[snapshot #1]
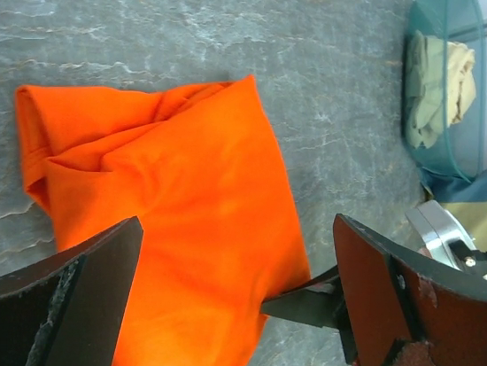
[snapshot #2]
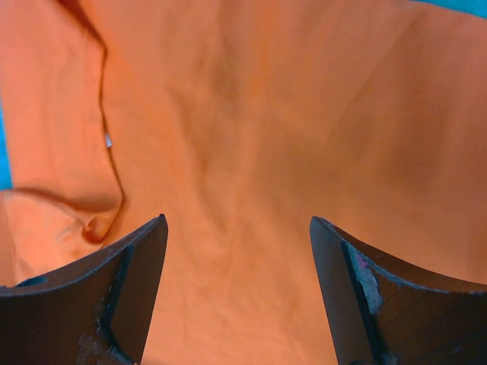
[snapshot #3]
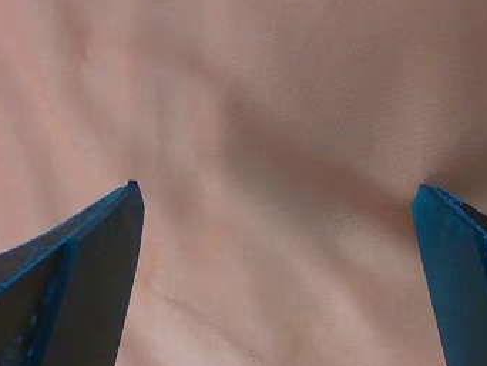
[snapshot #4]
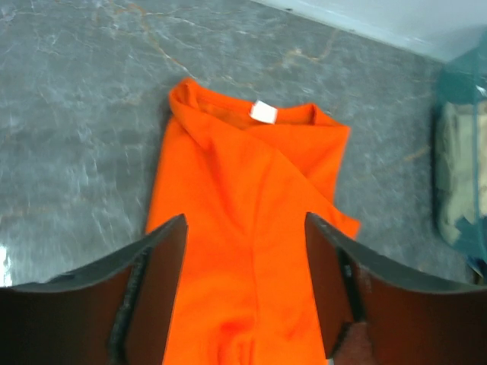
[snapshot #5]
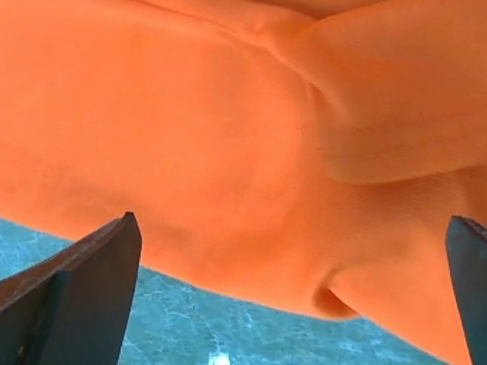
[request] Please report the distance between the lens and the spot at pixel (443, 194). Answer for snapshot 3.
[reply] The depth is 0.136 m.
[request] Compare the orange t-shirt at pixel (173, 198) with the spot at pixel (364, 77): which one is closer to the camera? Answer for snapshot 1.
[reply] The orange t-shirt at pixel (173, 198) is nearer.
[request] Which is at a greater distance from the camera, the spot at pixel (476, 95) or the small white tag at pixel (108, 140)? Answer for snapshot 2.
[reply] I'd go with the small white tag at pixel (108, 140).
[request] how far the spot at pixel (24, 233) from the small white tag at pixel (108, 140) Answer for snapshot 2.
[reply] Straight line: 0.166 m.
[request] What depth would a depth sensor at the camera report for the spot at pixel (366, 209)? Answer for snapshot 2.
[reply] Around 0.173 m.
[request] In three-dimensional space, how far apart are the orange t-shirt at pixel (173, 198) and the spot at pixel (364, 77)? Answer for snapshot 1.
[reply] That's roughly 0.382 m.
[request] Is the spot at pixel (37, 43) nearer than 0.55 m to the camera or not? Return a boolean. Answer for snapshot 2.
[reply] True
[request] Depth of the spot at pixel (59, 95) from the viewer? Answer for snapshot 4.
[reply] Around 0.225 m.
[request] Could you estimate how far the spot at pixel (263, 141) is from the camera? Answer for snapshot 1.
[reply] Approximately 0.289 m.
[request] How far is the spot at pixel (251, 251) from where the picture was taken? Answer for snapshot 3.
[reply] Somewhere near 0.177 m.
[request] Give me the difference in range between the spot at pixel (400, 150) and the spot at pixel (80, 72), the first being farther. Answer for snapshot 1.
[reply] Just about 0.366 m.
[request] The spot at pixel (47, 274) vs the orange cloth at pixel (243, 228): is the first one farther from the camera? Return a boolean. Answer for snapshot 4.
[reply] False
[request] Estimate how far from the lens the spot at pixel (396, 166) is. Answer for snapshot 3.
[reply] 0.150 m or so.
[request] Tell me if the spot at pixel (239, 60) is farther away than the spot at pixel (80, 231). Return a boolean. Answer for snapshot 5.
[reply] False
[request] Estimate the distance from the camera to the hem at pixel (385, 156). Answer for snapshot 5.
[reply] The depth is 0.181 m.
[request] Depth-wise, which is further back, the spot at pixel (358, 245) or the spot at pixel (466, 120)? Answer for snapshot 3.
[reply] The spot at pixel (358, 245) is further.
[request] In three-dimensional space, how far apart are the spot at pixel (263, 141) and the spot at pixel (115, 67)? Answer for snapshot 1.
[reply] About 0.126 m.
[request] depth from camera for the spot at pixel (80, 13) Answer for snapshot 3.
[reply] Close to 0.174 m.
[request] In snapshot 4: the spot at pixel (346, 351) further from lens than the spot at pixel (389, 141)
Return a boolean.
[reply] False
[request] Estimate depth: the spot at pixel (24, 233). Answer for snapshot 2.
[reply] Estimated at 0.315 m.
